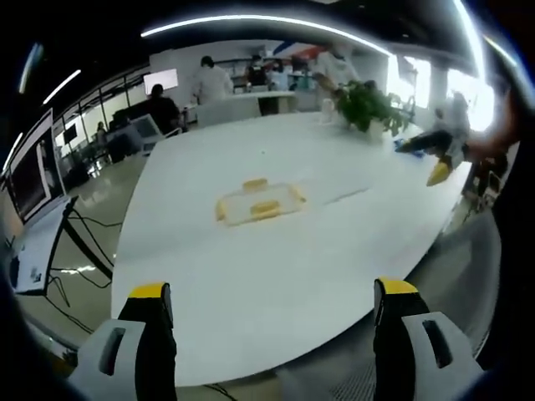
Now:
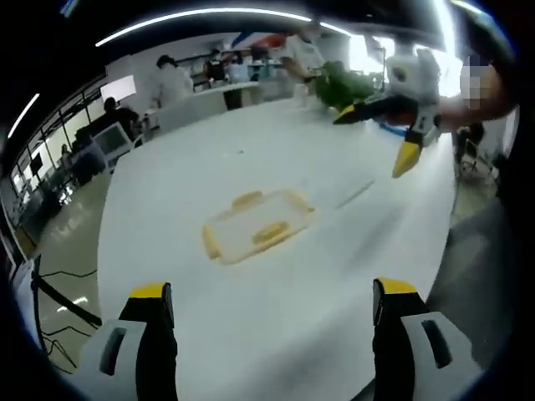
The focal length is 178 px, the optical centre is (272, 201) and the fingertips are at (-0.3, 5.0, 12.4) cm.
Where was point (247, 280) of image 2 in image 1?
[239, 237]
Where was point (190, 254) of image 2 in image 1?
[201, 216]
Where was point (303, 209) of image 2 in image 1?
[296, 198]
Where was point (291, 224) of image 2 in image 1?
[282, 204]
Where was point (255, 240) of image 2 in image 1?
[252, 210]
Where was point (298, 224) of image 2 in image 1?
[290, 207]
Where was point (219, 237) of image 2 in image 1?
[227, 207]
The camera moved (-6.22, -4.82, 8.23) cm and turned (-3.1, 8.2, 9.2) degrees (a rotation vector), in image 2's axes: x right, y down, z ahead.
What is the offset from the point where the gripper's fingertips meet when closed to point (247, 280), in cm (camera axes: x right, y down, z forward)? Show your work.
In image 1: (239, 237)
Lens distortion: too large to triangulate
Depth ~ 24.0 cm
Right of the camera ~ -3.8 cm
Down from the camera ~ 11.6 cm
From the fingertips = (right, down, depth) - fingertips = (-3.8, 11.6, 24.0) - (-0.3, 5.0, 12.4) = (-3.5, 6.6, 11.6) cm
Between the fingers? no
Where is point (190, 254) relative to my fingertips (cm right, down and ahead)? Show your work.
In image 1: (201, 216)
Lens distortion: too large to triangulate
Depth ~ 27.4 cm
Right of the camera ~ -14.3 cm
Down from the camera ~ 9.2 cm
From the fingertips = (right, down, depth) - fingertips = (-14.3, 9.2, 27.4) - (-0.3, 5.0, 12.4) = (-14.0, 4.2, 15.0) cm
Between the fingers? no
